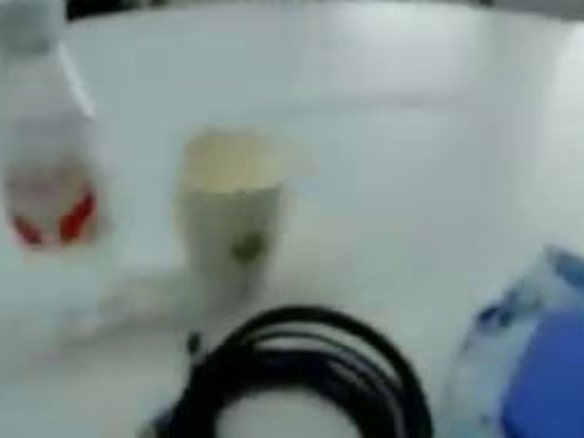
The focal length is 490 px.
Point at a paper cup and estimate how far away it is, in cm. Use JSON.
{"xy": [228, 172], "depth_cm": 25.1}
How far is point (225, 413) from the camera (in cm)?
22.0
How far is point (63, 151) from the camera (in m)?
0.190
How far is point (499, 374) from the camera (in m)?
0.239
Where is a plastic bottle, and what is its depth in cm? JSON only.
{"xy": [42, 119], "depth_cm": 17.9}
